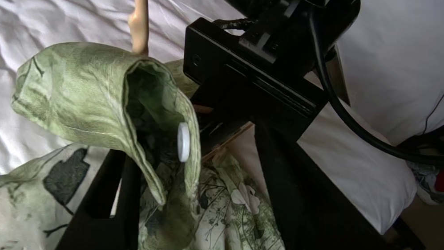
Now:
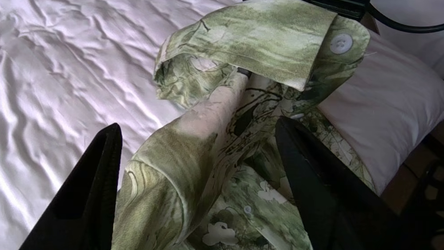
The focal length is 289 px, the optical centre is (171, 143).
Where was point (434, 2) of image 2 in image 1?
[401, 67]
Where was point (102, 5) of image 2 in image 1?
[10, 20]
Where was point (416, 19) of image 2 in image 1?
[382, 81]
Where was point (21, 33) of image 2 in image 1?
out of view
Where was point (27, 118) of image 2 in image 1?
out of view
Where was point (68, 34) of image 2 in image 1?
out of view
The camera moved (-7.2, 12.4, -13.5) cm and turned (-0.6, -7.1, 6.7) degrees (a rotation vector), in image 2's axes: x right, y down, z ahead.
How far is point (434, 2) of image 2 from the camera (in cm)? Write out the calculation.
In image 1: (401, 67)
Lens distortion: too large to triangulate
Depth by eye ≈ 90.0 cm
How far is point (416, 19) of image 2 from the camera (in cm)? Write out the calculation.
In image 1: (382, 81)
Lens distortion: too large to triangulate
Depth by eye ≈ 94.9 cm
